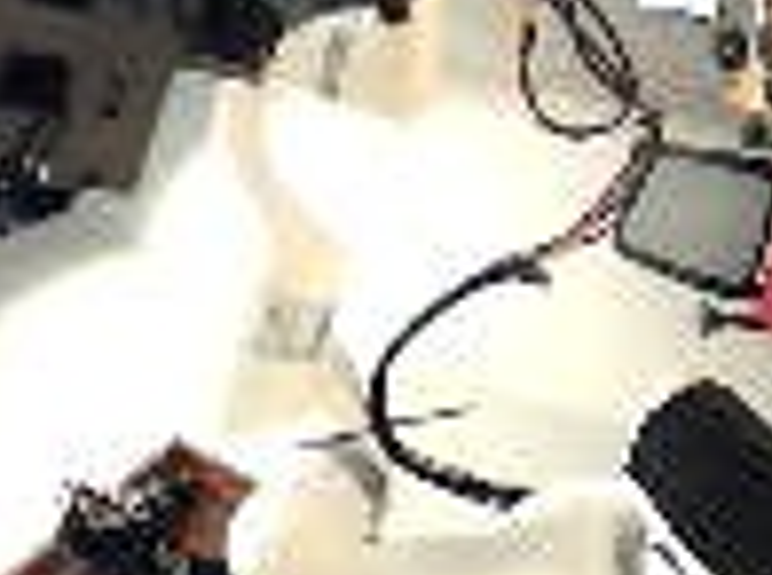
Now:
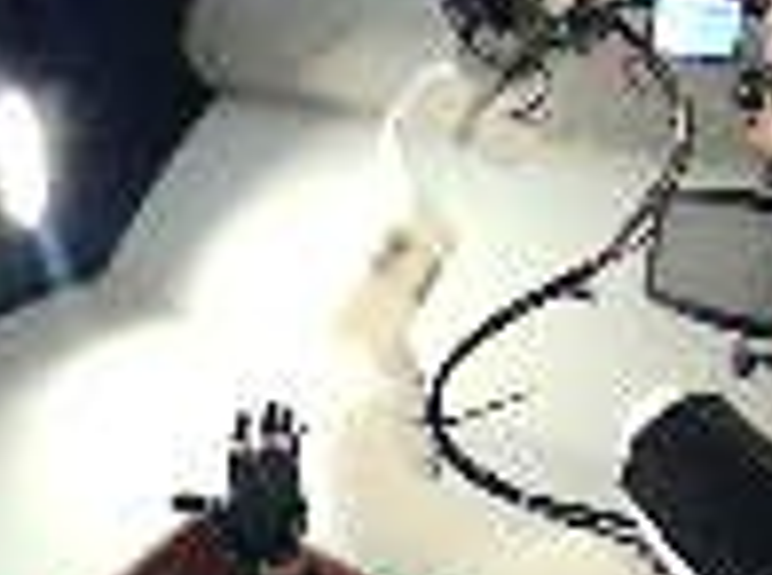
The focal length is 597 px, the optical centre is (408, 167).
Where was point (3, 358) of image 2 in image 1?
out of view
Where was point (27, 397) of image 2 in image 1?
out of view
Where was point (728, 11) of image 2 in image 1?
out of view
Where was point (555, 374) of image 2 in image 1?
[519, 322]
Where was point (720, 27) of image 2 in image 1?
out of view
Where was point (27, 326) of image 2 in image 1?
out of view
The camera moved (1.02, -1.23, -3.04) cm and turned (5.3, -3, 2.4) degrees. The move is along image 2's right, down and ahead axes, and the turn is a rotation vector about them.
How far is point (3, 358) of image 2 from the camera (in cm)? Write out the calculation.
Same point in image 1: out of view, so can't triangulate
Estimated depth: about 247.2 cm
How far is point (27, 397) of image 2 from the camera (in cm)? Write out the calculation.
Same point in image 1: out of view, so can't triangulate
Estimated depth: about 223.1 cm
